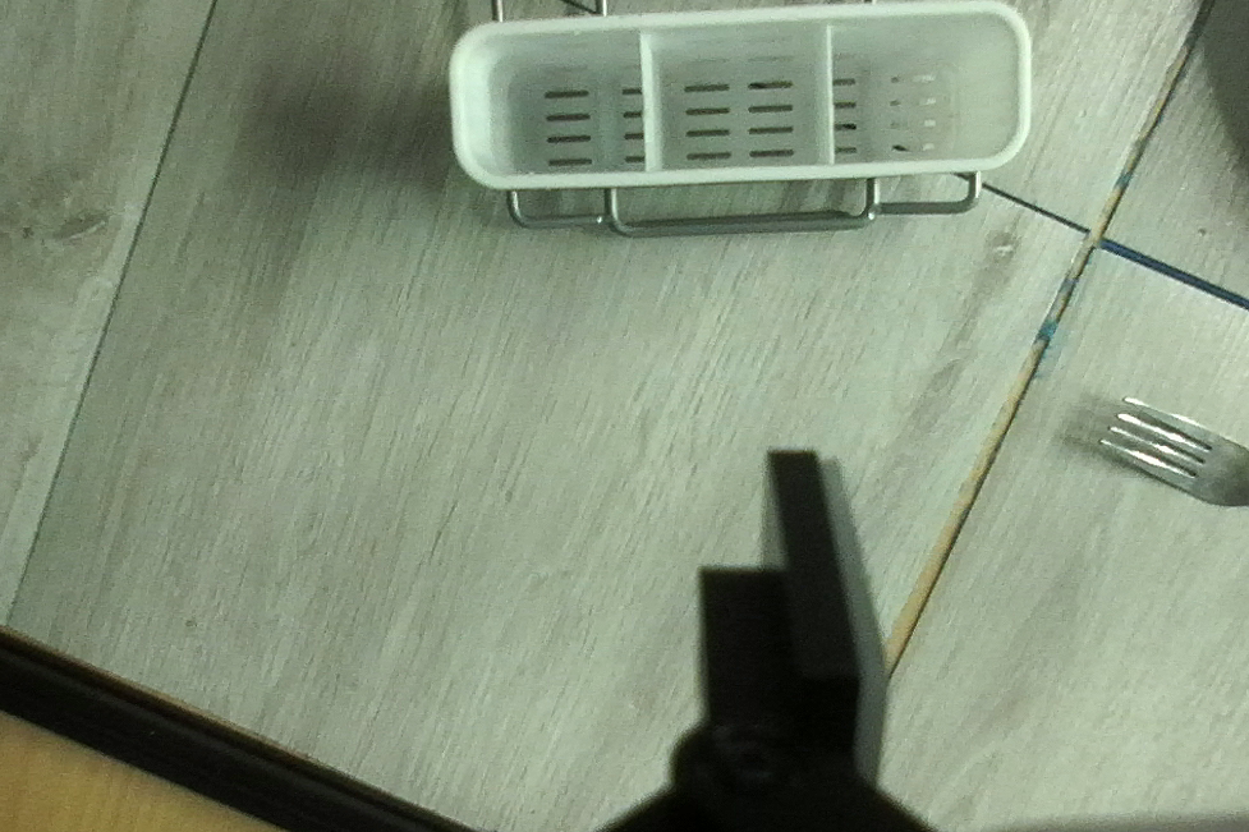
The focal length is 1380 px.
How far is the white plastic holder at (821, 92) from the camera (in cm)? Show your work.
Actual size: about 15.8 cm
Opposite edges: (452, 107), (1028, 83)
Size in pixels = sqrt((1028 - 452)^2 + (107 - 83)^2) = 576 px
Distance from the camera = focal length * actual size / size in pixels = 1380 * 15.8 / 576 = 37.9 cm
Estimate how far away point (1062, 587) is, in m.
0.51
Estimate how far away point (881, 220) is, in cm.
48.2
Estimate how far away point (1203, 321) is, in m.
0.48
